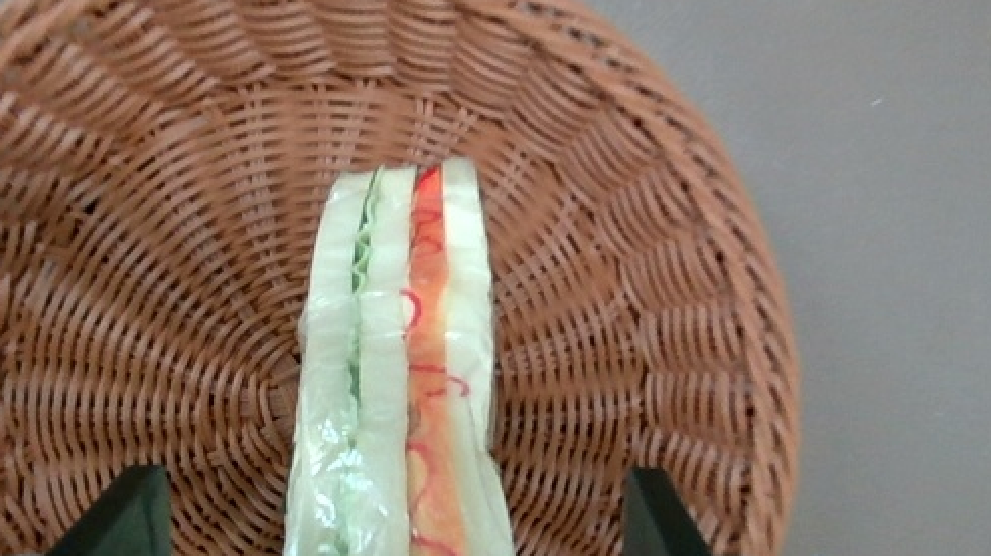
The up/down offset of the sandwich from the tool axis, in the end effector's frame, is 0.01m up.
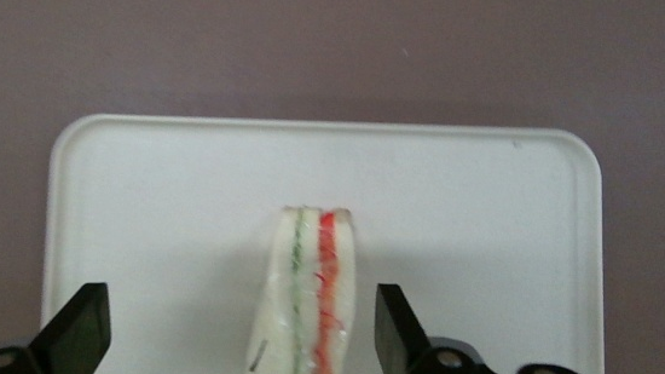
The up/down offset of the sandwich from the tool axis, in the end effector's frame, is 0.07m down.
